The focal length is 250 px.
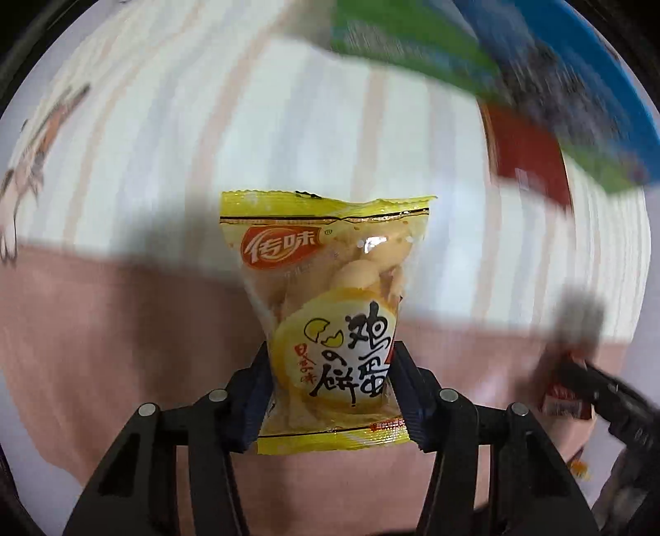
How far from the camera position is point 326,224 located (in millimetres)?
76

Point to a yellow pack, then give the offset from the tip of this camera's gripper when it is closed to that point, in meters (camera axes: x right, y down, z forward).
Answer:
(330, 318), offset (0.000, -0.023, -0.054)

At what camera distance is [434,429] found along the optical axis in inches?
2.44

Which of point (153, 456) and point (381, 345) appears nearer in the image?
point (153, 456)

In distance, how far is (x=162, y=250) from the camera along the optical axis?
0.376 feet

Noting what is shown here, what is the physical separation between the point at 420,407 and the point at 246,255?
7.2 centimetres

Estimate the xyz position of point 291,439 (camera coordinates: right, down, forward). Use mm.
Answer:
(-17, 64, 86)

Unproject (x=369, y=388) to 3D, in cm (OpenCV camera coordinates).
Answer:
(1.3, 3.9, 8.4)

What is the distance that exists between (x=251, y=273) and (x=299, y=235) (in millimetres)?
20

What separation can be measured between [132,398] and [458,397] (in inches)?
7.22

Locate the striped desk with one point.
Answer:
[206,136]

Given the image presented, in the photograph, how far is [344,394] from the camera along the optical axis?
84 millimetres

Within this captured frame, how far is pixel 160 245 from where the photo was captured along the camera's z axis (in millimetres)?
114

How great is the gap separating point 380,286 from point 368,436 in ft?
0.203

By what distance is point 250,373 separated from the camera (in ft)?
0.268

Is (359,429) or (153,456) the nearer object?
(153,456)

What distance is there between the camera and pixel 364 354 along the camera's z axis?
0.080 meters

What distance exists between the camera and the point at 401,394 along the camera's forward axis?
0.079 metres
